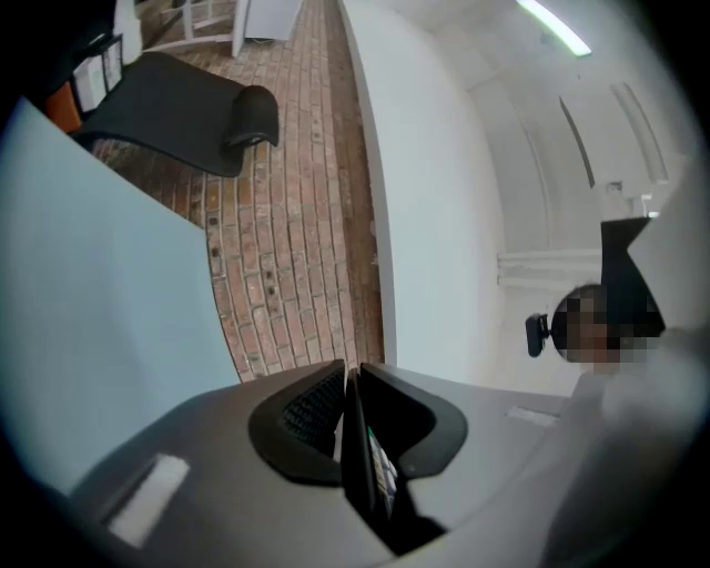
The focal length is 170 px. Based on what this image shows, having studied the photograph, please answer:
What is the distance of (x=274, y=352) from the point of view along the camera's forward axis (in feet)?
1.973

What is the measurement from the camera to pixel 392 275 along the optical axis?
2.243 feet

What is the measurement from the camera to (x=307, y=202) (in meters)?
0.618

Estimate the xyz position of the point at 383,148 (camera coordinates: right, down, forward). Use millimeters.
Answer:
(121, -578, 604)

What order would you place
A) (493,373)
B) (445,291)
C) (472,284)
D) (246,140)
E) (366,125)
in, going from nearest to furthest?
1. (246,140)
2. (366,125)
3. (445,291)
4. (472,284)
5. (493,373)

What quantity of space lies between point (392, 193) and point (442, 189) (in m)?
0.390

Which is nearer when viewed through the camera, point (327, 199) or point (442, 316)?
point (327, 199)

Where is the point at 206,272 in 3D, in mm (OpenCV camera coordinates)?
(-490, -34, 450)

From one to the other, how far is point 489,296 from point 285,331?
155.0cm

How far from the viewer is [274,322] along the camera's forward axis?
1.956ft

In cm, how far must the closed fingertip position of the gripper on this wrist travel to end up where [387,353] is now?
76.4

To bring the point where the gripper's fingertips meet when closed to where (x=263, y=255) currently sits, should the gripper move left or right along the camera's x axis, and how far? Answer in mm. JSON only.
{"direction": "left", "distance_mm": 338}

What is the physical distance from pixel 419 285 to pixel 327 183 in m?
0.613

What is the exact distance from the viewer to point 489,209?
1.141m

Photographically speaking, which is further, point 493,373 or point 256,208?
point 493,373

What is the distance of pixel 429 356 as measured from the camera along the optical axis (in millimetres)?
852

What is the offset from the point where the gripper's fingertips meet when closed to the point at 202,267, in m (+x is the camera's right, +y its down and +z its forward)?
(-0.484, -0.099, 0.308)

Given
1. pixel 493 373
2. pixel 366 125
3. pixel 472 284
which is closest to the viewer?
pixel 366 125

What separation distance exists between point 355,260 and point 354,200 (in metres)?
0.274

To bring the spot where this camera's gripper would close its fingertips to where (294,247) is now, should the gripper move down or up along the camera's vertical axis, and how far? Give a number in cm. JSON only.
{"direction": "up", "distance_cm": 18.5}

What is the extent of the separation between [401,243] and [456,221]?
0.492 m

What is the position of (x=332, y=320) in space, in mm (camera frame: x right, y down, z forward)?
(-99, 163, 712)

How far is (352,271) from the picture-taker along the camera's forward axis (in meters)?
0.738

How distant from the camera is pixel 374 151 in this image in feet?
2.064

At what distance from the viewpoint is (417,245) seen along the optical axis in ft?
2.388

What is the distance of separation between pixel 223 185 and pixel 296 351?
69.6 cm

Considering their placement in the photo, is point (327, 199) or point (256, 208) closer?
point (256, 208)
